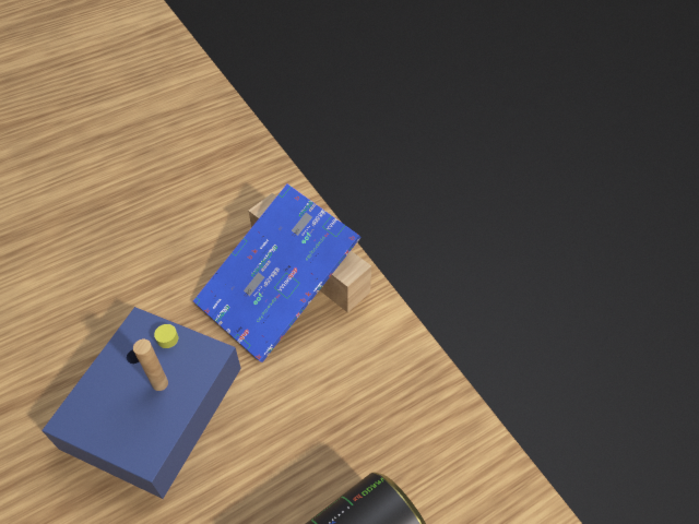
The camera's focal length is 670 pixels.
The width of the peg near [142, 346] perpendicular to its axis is 1.4 cm.
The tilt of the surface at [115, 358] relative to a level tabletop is 0°.
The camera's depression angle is 53°.
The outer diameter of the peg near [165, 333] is 1.9 cm.
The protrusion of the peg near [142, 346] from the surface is 6.3 cm.
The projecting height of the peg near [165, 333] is 1.0 cm.
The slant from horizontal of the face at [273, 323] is 25°.
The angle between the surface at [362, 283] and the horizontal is 89°.
